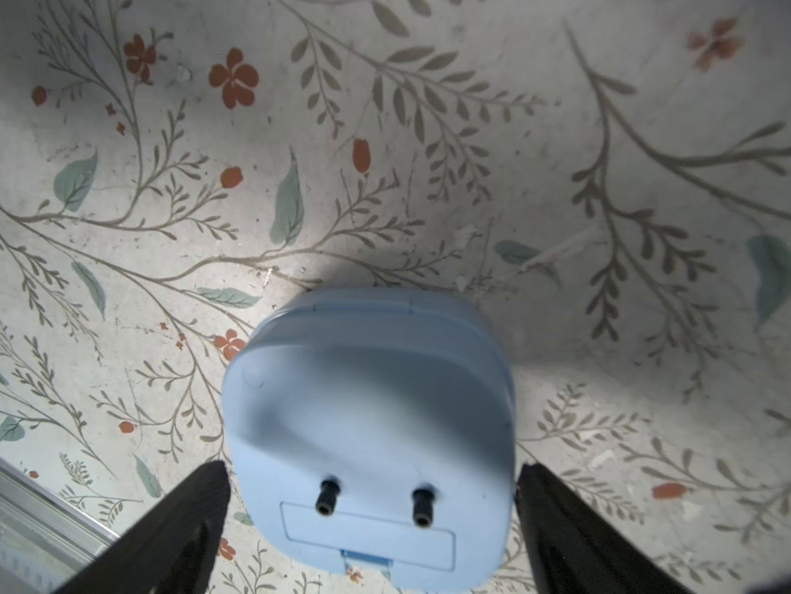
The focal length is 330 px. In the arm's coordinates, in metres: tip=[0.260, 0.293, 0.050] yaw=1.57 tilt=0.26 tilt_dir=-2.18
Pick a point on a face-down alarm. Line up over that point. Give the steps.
Face-down alarm: pixel (372, 401)
Going straight down, the gripper lands at: (380, 469)
Offset right in the picture ≈ -0.002 m
Offset up in the picture ≈ 0.022 m
Picture right, in the arm's axes = (cos(yaw), sin(yaw)) = (cos(1.57), sin(1.57)) = (0.001, 1.000)
Picture up, in the arm's axes = (-sin(yaw), cos(yaw)) = (-1.000, 0.001)
Move = offset right · picture right + offset up · picture up = -0.002 · (0.001, 1.000) + 0.022 · (-1.000, 0.001) = (-0.022, -0.002) m
New position = tip + move = (0.260, 0.293) + (-0.022, -0.002) = (0.238, 0.291) m
Length of the move = √((-0.022)² + (-0.002)²) = 0.022 m
Lined up already (within 0.02 m)? 0.022 ≥ 0.02, so no
